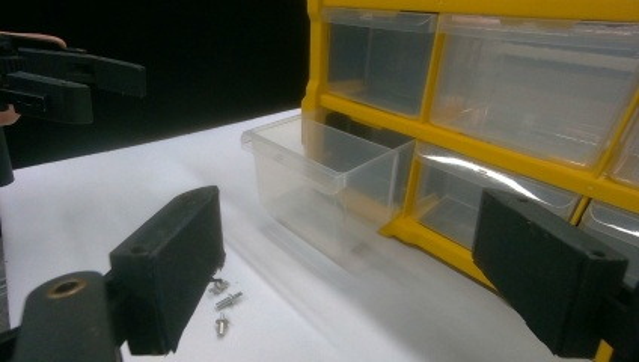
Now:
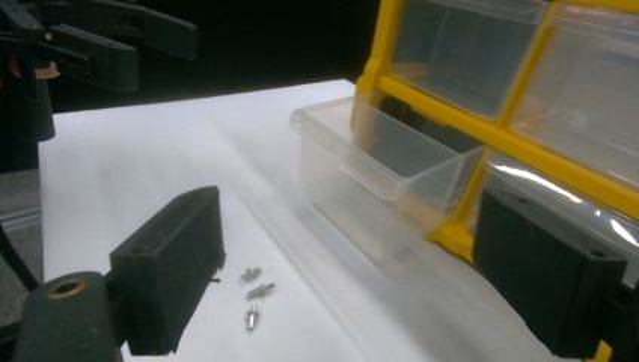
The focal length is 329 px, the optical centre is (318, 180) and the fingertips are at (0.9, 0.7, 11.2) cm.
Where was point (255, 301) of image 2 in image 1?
[224, 310]
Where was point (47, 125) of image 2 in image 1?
[5, 170]
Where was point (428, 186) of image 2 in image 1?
[372, 184]
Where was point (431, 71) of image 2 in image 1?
[367, 86]
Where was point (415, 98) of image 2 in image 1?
[353, 110]
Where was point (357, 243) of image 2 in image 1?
[318, 246]
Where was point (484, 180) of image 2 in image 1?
[422, 171]
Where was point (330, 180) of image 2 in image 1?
[291, 195]
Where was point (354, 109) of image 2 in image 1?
[303, 127]
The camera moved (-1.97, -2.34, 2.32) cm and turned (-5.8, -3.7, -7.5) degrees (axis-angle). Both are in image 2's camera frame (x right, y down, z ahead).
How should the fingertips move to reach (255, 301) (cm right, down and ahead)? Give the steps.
Same point in image 1: (224, 310)
Lens distortion: small
Corrected for the turn = (224, 310) rotated by (5.8, 3.7, 7.5) degrees = (236, 260)
Disparity in y = 260 - 301 = -41 px
Pixels from centre = 260 - 180 = 80 px
Depth = (focal length * move down - pixels from centre * move ahead) / disparity = (329 * (-2.34) - 80 * 2.32) / (-41) = (-769.86 - 185.6) / (-41) = -955.46 / (-41) = 23.3 cm
Right of the camera = (x - centre x) * depth / focal length = (255 - 318) * 23.3 / 329 = -4.5 cm
Down from the camera = (y - centre y) * depth / focal length = (301 - 180) * 23.3 / 329 = 8.6 cm
From the fingertips = (right, down, depth) - fingertips = (-4.5, 8.6, 23.3) - (0.9, 0.7, 11.2) = (-5.4, 7.9, 12.1) cm
Would the fingertips close on that exact spot? no
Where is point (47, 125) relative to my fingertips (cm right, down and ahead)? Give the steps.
Same point in image 1: (5, 170)
Lens distortion: small
Corrected for the turn = (5, 170) rotated by (5.8, 3.7, 7.5) degrees = (45, 100)
Disparity in y = 100 - 125 = -25 px
Pixels from centre = 100 - 180 = -80 px
Depth = (focal length * move down - pixels from centre * move ahead) / disparity = (329 * (-2.34) - (-80) * 2.32) / (-25) = (-769.86 - (-185.6)) / (-25) = -584.26 / (-25) = 23.4 cm
Right of the camera ≈ -19.5 cm
Down from the camera ≈ -4.0 cm
From the fingertips = (right, down, depth) - fingertips = (-19.5, -4.0, 23.4) - (0.9, 0.7, 11.2) = (-20.4, -4.7, 12.2) cm
Would the fingertips close on that exact spot? no
